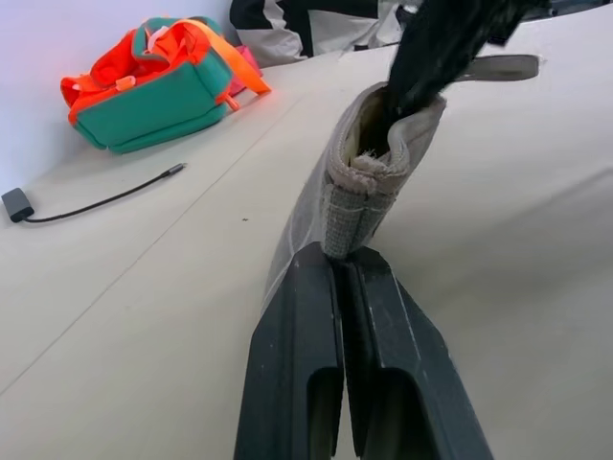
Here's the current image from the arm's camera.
**Please give distance of the surface at (530, 210) from the surface at (320, 308). Use cm. Number only.**
20.5

**Of the surface at (164, 76) and the surface at (407, 170), which has the smaller depth?**
surface at (407, 170)

**Depth to the surface at (530, 210), please. Use cm. Number only.**
22.2

